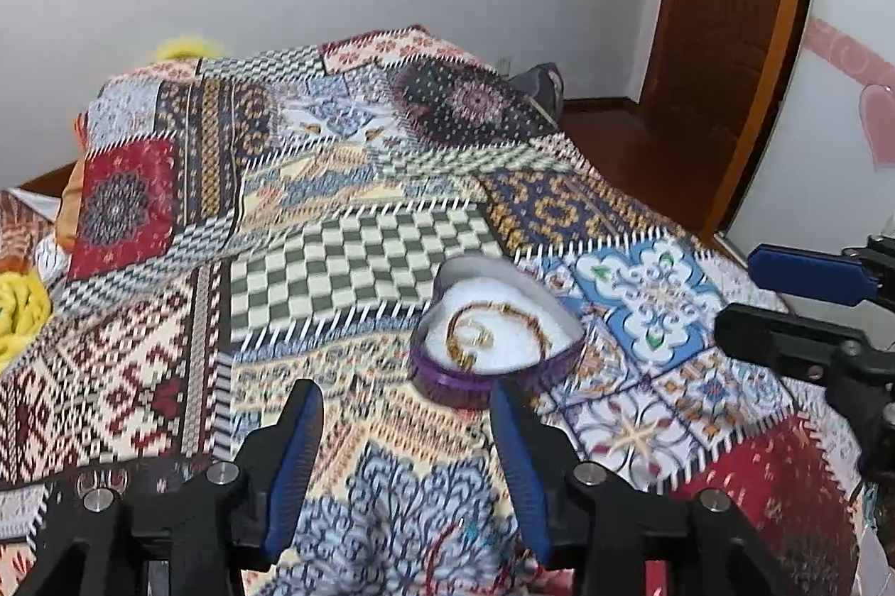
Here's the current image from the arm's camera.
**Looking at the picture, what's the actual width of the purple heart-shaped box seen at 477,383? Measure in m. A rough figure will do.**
About 0.09 metres, judging by the image.

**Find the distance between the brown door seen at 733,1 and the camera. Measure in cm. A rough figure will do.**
The brown door seen at 733,1 sits about 114 centimetres away.

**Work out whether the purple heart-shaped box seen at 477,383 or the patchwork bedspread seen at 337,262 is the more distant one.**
The patchwork bedspread is deeper.

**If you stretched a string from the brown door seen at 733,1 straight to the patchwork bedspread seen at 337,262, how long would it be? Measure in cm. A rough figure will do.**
Around 200 centimetres.

